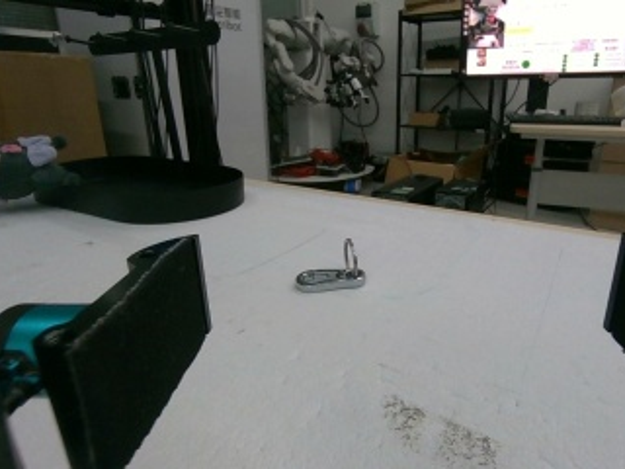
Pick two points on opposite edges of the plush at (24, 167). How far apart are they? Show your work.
Actual span ≈ 5.9 cm
Edge pixels: (18, 139), (30, 193)
Span in the image = sqrt((30 - 18)^2 + (193 - 139)^2) = 55 px
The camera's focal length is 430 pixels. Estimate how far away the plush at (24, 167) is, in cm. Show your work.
Depth = focal length * actual span / span in the image = 430 * 5.9 / 55 = 46.1 cm
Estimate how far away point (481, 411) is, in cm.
18.2
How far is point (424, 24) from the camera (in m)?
3.160
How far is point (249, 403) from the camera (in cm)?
18.7
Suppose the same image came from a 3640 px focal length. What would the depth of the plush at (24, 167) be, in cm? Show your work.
Depth = focal length * actual span / span in the image = 3640 * 5.9 / 55 = 390.5 cm
